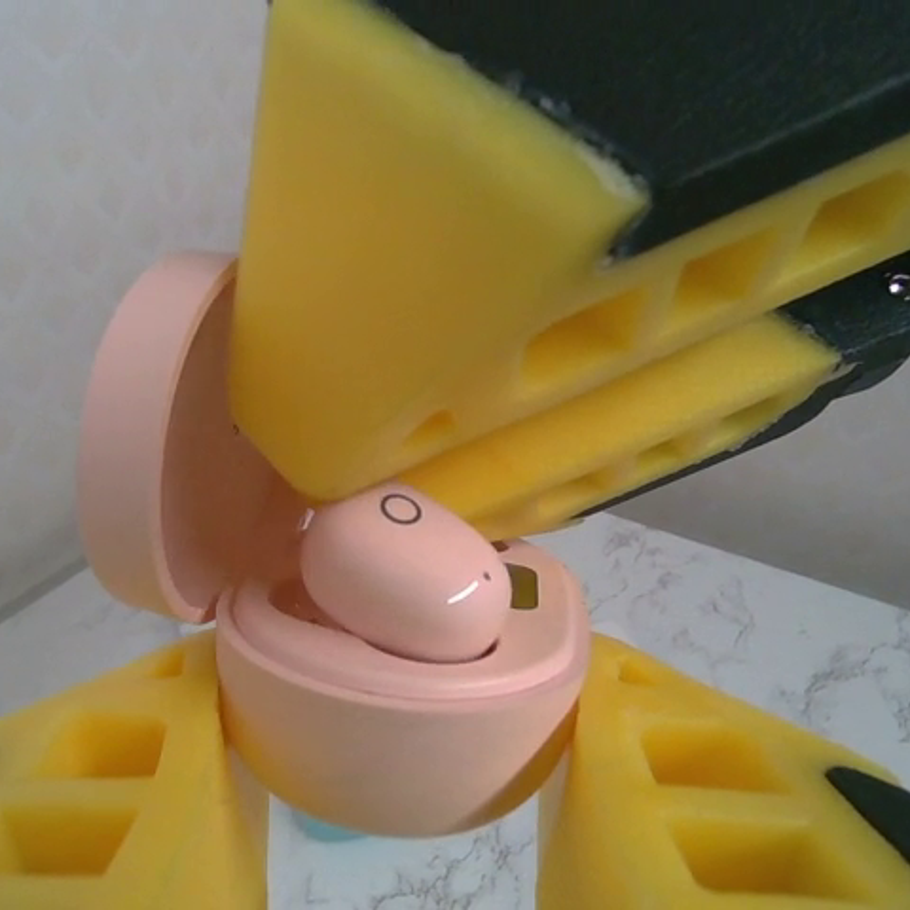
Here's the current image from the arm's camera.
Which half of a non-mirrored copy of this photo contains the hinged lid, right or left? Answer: Left
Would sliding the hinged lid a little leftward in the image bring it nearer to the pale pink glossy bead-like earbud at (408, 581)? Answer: No
